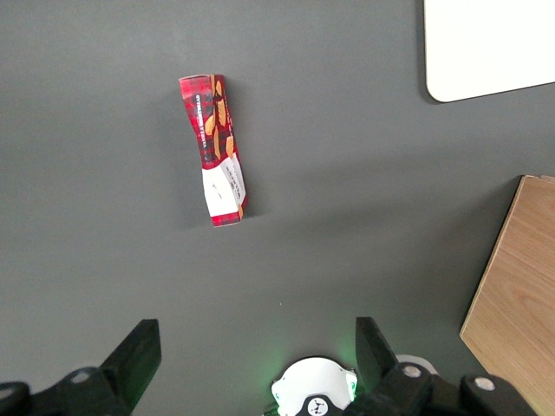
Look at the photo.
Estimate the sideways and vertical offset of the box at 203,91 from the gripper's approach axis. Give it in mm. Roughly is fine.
left by 86 mm, up by 162 mm
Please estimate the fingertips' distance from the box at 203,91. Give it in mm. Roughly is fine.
355 mm
